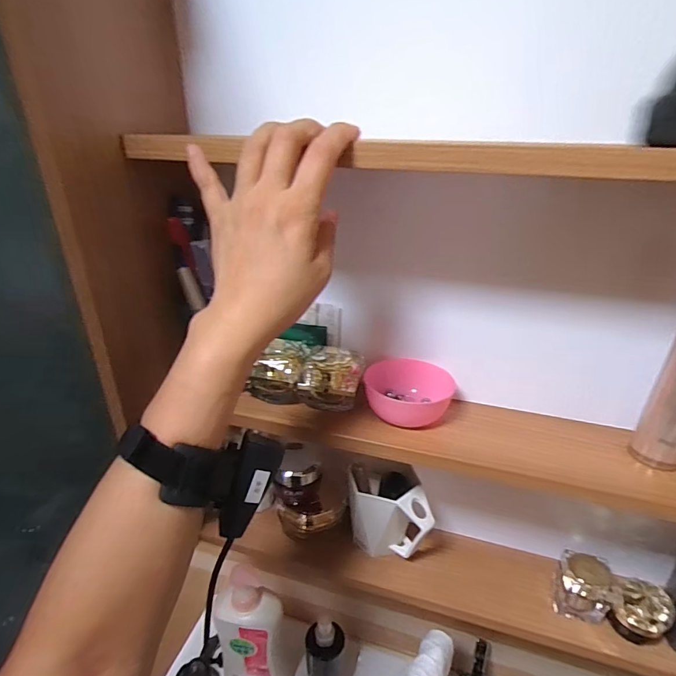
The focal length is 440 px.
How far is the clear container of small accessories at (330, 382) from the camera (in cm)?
44.7
